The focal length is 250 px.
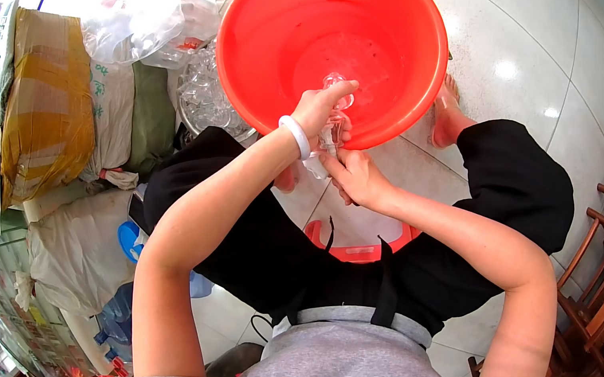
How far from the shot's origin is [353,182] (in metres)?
0.295

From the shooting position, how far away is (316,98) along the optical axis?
28.3cm

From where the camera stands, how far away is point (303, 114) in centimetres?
28.0

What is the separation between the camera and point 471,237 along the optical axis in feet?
0.704

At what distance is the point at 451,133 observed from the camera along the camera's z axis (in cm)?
47.0

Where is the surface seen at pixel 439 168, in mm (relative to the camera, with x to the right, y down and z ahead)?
(392, -60, 618)

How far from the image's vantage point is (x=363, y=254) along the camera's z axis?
53.0 centimetres

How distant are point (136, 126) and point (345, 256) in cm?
69.7

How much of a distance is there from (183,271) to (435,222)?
0.943 ft

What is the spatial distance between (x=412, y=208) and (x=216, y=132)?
1.269 ft

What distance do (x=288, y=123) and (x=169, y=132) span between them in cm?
61.8

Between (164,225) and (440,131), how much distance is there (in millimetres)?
589

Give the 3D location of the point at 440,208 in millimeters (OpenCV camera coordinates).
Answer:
(158, 22, 246)

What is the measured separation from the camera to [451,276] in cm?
30.8

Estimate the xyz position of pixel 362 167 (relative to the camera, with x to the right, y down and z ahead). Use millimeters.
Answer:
(75, -27, 295)

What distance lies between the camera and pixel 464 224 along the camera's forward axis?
22.3 cm

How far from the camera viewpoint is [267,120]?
38.9 centimetres

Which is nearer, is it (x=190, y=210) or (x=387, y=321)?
(x=190, y=210)

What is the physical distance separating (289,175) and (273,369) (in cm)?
49.3
